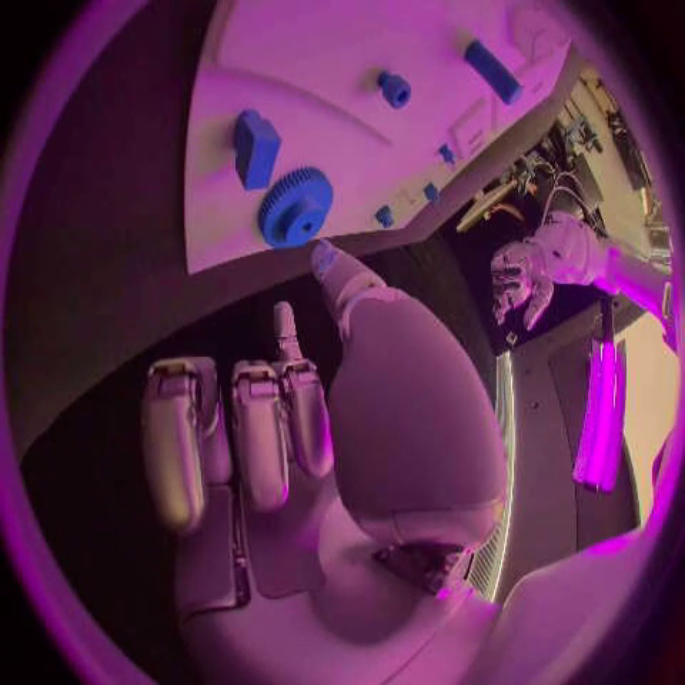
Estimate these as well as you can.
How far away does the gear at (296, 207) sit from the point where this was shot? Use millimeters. 115
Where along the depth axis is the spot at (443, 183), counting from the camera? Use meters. 0.266
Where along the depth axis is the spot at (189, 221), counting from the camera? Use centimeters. 8.3
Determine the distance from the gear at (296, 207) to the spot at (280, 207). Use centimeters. 1.1
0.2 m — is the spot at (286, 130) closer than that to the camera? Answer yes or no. yes
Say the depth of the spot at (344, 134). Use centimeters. 9.6
